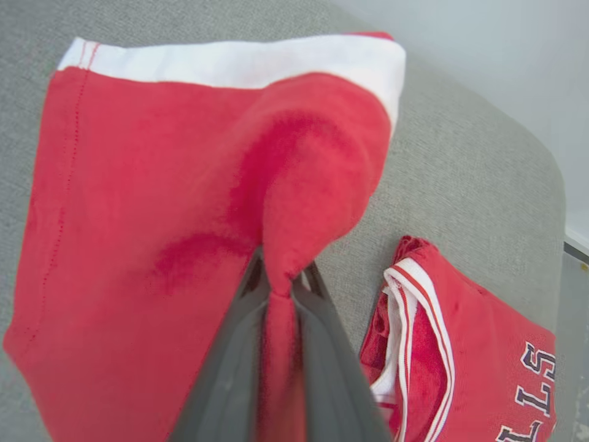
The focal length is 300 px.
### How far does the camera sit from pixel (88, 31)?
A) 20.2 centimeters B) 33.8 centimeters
A)

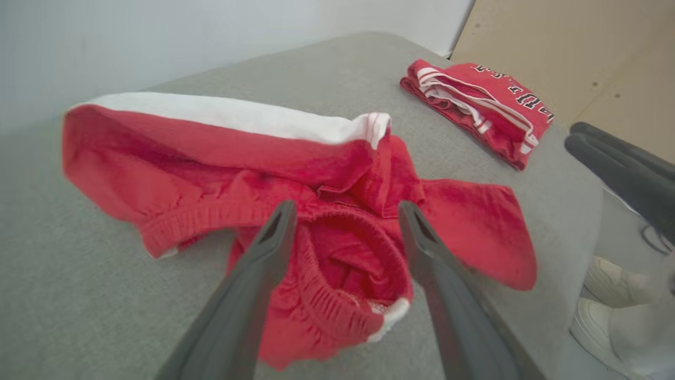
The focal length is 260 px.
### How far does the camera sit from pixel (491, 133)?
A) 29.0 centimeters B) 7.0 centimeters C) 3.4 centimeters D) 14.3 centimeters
A)

